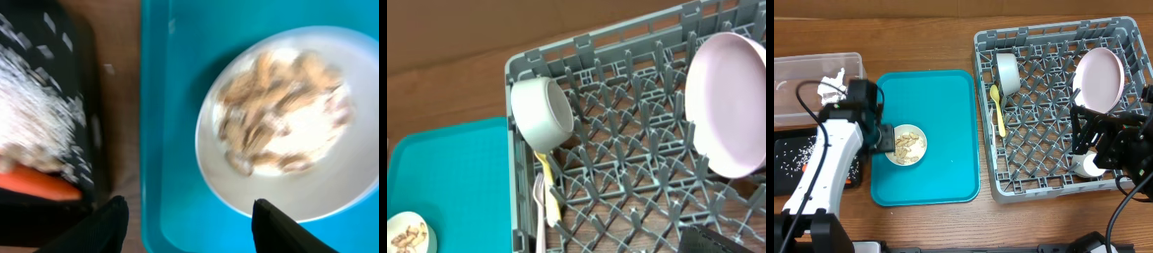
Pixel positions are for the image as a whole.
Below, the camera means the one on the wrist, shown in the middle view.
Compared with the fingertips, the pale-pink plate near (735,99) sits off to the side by 26.6 centimeters to the right.
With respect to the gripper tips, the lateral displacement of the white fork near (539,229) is 1.4 centimeters to the right.
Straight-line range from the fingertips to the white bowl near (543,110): 34.3 centimeters.
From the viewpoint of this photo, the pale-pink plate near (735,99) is 41.5 centimeters away.
